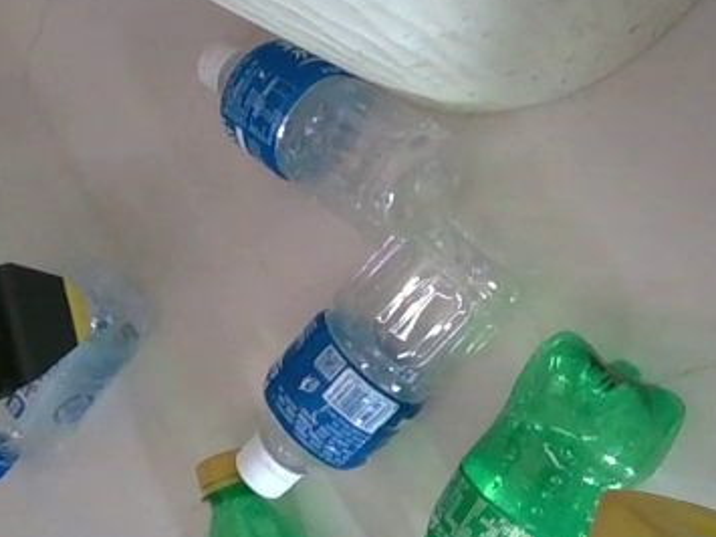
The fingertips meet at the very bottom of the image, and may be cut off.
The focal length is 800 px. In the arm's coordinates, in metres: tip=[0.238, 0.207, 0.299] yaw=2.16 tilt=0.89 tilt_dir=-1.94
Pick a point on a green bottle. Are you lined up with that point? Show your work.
Green bottle: at (585, 431)
Spot straight below the gripper: (644, 459)
Offset right in the image ≈ -0.017 m
Offset up in the image ≈ 0.010 m
Image right, in the arm's axes = (cos(yaw), sin(yaw)) = (cos(2.16), sin(2.16)) = (-0.556, 0.831)
Image up, in the arm's axes = (-sin(yaw), cos(yaw)) = (-0.831, -0.556)
Move = offset right × image right + offset up × image up = -0.017 × (-0.556, 0.831) + 0.010 × (-0.831, -0.556) = (0.001, -0.020) m
Goal = tip + move = (0.238, 0.207) + (0.001, -0.020) = (0.239, 0.187) m
Distance to move = √(0.001² + (-0.020)²) = 0.02002 m
Lined up (within 0.02 m)? 0.02002 ≥ 0.02, so no
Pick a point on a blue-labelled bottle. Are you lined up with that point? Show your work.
Blue-labelled bottle: at (420, 305)
Spot straight below the gripper: (644, 459)
Offset right in the image ≈ -0.076 m
Offset up in the image ≈ 0.061 m
Image right, in the arm's axes = (cos(yaw), sin(yaw)) = (cos(2.16), sin(2.16)) = (-0.556, 0.831)
Image up, in the arm's axes = (-sin(yaw), cos(yaw)) = (-0.831, -0.556)
Move = offset right × image right + offset up × image up = -0.076 × (-0.556, 0.831) + 0.061 × (-0.831, -0.556) = (-0.008, -0.097) m
Goal = tip + move = (0.238, 0.207) + (-0.008, -0.097) = (0.230, 0.110) m
Distance to move = √((-0.008)² + (-0.097)²) = 0.097 m
Lined up (within 0.02 m)? 0.097 ≥ 0.02, so no
